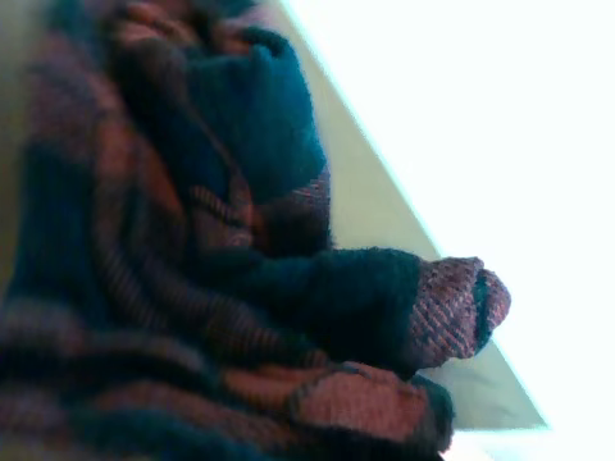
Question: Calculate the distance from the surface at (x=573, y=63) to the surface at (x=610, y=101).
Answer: It comes to 44 millimetres.

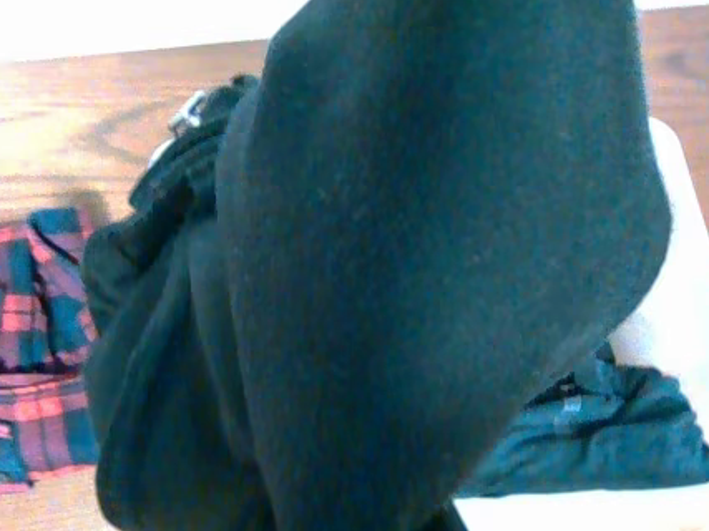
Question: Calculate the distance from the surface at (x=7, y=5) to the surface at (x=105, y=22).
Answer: It comes to 80 millimetres.

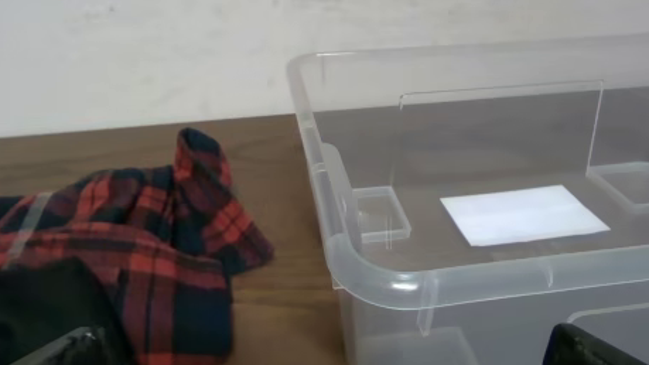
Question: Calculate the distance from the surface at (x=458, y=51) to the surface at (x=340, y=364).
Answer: It comes to 270 millimetres.

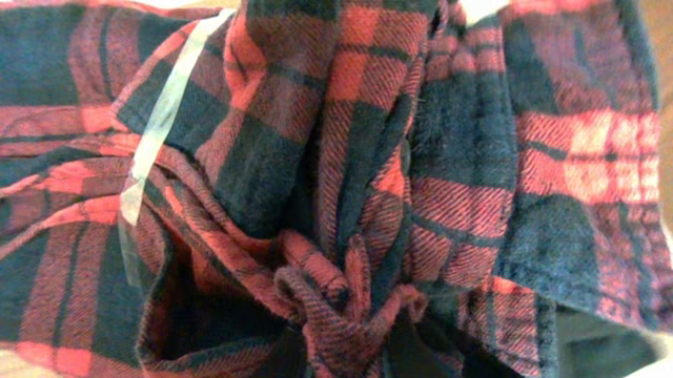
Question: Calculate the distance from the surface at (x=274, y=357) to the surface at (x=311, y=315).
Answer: It comes to 13 millimetres.

